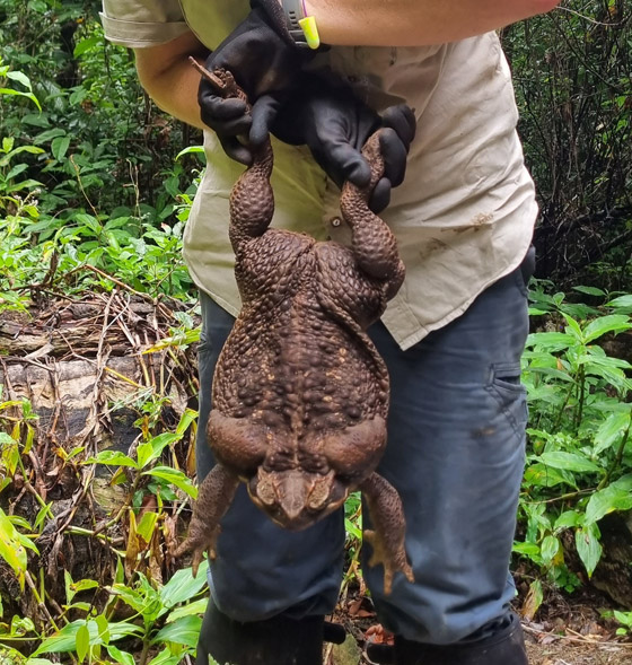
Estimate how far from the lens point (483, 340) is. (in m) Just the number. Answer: 1.32
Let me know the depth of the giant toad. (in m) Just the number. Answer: 1.06
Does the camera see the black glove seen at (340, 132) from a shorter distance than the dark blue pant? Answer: yep
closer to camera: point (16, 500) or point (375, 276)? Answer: point (375, 276)
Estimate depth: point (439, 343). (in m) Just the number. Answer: 1.33
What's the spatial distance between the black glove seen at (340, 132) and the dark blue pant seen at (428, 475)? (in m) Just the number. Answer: 0.41
